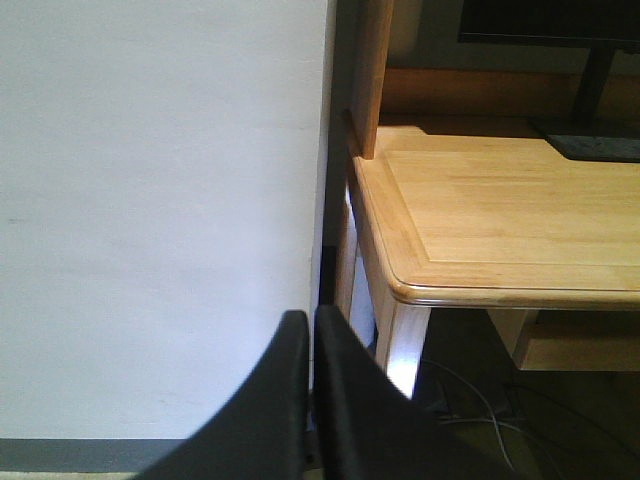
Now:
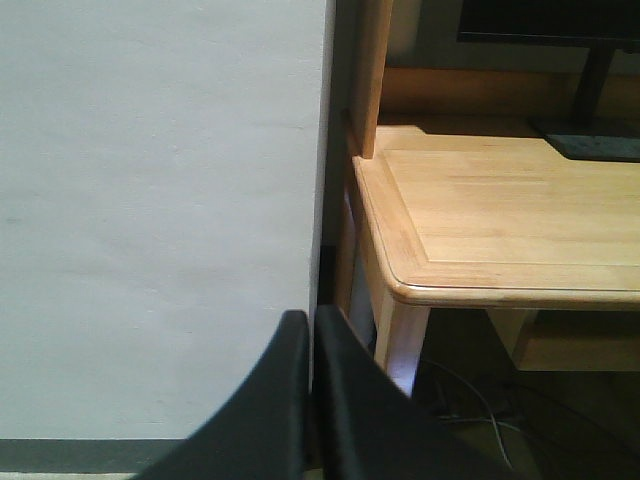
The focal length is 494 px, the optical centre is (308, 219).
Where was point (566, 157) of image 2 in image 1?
[566, 157]
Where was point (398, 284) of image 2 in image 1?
[399, 284]
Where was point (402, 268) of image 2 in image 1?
[403, 268]
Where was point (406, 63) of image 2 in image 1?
[407, 64]
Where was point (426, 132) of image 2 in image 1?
[427, 132]
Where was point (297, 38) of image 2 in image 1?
[298, 39]
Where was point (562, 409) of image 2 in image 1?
[563, 410]
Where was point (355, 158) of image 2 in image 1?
[356, 158]
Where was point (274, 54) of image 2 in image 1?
[275, 55]
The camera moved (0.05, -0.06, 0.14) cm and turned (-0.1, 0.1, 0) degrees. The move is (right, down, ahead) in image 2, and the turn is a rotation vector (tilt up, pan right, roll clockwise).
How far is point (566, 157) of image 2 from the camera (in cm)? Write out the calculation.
In image 1: (566, 157)
Lens distortion: small
Without the rotation = (566, 157) rotated by (0.1, -0.1, 0) degrees = (565, 156)
Parallax in x = 565 − 566 = -1 px, too small to triangulate
Depth by eye ≈ 75.1 cm
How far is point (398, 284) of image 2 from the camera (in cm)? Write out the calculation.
In image 1: (399, 284)
Lens distortion: small
Without the rotation = (399, 284) rotated by (0.1, -0.1, 0) degrees = (398, 283)
Parallax in y = 283 − 284 = -1 px, too small to triangulate
Depth by eye ≈ 47.1 cm
